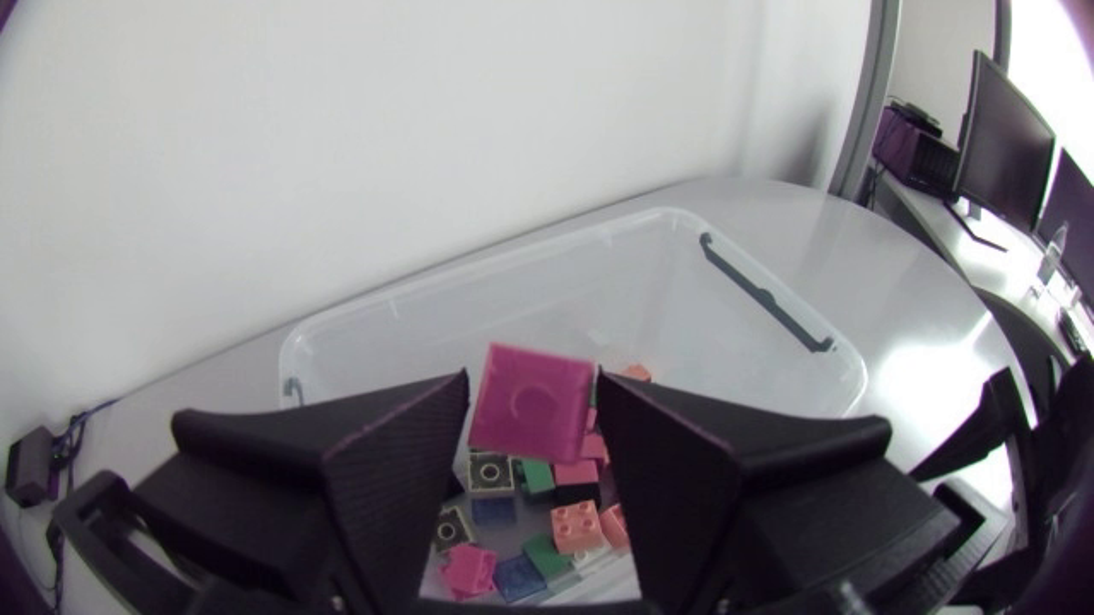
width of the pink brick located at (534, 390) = 0.027 m
